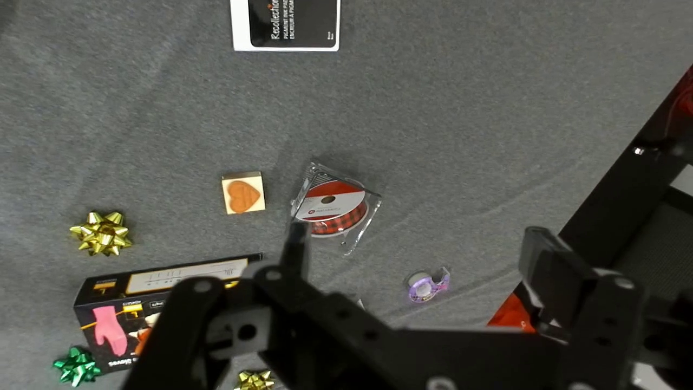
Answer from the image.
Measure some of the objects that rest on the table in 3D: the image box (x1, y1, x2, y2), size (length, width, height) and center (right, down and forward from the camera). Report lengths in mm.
- gold gift bow: [70, 211, 132, 256]; [62, 60, 24]; [-315, 49, 515] mm

